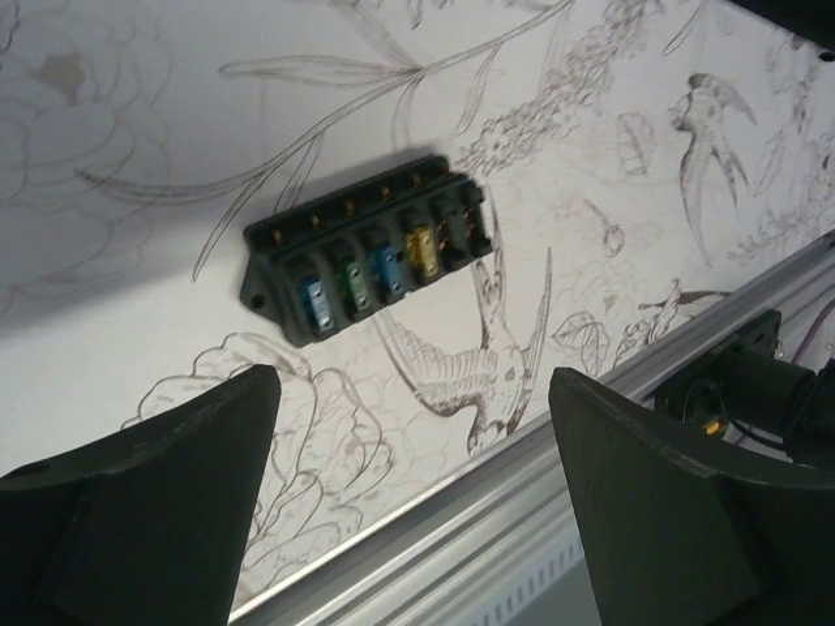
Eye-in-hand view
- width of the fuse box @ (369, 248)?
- My estimate is 5.0cm.
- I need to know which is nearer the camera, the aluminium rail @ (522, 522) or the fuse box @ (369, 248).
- The fuse box is in front.
